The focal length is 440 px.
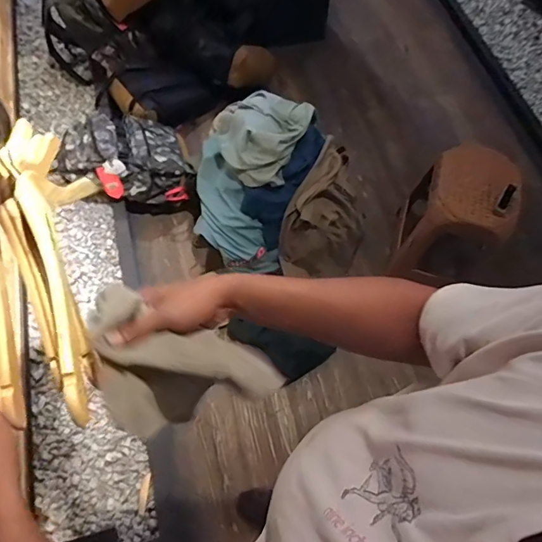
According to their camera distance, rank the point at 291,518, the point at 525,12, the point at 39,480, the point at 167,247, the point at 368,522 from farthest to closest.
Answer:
the point at 525,12, the point at 167,247, the point at 39,480, the point at 291,518, the point at 368,522

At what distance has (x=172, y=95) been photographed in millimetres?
1826

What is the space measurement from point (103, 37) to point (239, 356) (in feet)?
5.693

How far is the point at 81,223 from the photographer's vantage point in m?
1.643

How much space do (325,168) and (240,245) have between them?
1.255ft

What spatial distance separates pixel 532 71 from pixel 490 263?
1.053 m

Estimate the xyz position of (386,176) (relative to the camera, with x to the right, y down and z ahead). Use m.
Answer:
(0.476, -0.388, 1.833)

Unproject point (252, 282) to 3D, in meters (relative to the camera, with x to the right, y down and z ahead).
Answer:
(-0.020, 0.013, 0.504)

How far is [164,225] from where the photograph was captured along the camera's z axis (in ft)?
5.809

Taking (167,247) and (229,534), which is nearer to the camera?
(229,534)

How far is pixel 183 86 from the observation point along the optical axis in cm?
183.2

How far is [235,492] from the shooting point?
1.391 meters

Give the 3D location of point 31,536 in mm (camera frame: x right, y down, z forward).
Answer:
(-196, 218, 364)

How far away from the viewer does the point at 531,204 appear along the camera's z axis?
5.781 feet

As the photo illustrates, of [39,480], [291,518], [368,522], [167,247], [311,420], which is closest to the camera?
[368,522]

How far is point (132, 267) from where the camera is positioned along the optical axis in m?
1.629

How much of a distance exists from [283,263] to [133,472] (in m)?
0.806

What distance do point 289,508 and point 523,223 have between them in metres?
1.657

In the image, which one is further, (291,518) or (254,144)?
(254,144)

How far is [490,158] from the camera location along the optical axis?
139.3cm

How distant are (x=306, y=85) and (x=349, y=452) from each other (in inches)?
69.28

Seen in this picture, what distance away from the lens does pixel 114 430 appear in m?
1.353

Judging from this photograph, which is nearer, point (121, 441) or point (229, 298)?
point (229, 298)
